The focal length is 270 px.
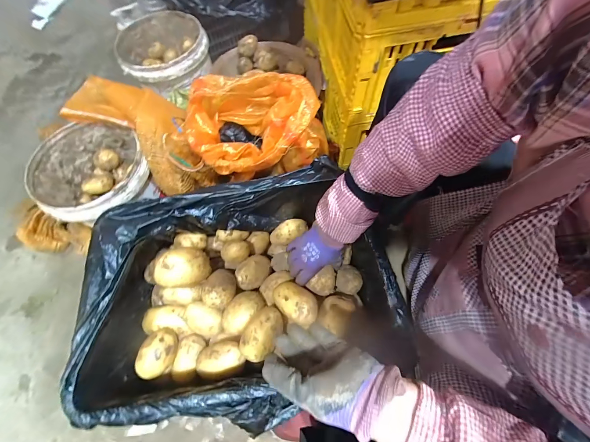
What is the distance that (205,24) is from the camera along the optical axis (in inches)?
36.47

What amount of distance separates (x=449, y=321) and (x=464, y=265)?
78 mm

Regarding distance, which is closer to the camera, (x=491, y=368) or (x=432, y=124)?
(x=432, y=124)

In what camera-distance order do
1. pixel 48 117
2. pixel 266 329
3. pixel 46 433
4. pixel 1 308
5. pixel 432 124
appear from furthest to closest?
pixel 48 117 > pixel 1 308 > pixel 46 433 > pixel 266 329 > pixel 432 124

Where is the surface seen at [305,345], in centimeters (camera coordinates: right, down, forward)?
(1.3, 16.1, 34.4)

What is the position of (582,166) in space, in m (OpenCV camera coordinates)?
(0.202, -0.038, 0.187)

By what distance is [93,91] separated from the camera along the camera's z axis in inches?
26.23

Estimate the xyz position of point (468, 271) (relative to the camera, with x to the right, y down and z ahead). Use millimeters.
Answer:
(227, 66, 349)

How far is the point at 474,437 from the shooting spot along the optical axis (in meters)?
0.204

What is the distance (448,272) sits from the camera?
38.2cm

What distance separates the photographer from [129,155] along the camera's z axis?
2.529 ft

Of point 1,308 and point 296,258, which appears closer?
point 296,258

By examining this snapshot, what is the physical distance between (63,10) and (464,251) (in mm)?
2098

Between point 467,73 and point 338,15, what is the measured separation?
1.650 feet

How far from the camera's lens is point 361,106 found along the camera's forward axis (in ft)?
1.999

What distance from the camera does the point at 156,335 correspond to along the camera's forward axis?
518mm

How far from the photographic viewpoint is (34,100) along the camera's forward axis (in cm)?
108.0

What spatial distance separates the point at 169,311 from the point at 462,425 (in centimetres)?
53.7

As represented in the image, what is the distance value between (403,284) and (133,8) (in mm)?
1604

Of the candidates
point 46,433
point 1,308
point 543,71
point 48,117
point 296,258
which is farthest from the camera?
point 48,117

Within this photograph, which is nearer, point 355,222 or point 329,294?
point 355,222

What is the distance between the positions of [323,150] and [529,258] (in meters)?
0.483

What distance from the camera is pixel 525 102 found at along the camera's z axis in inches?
7.22
